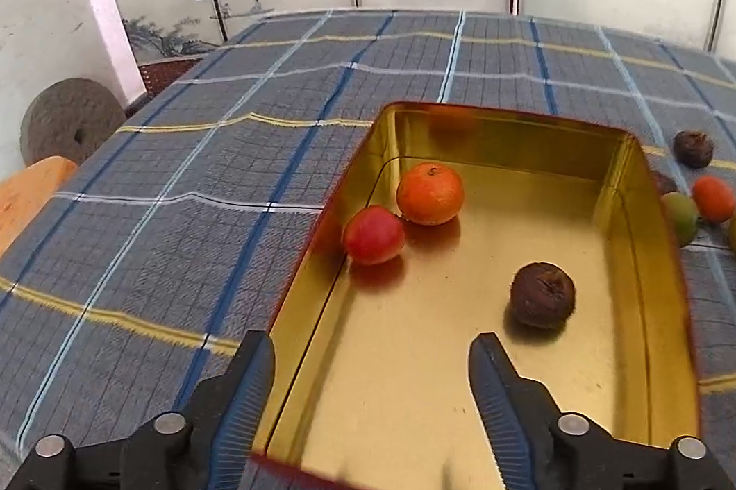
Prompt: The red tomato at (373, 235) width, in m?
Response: 0.03m

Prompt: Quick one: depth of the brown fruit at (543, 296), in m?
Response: 0.20m

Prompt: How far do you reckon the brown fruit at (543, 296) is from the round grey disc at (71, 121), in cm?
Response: 163cm

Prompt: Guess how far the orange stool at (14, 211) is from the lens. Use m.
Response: 0.62m

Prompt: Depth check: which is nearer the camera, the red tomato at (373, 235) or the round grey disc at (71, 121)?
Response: the red tomato

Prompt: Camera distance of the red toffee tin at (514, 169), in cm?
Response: 29cm

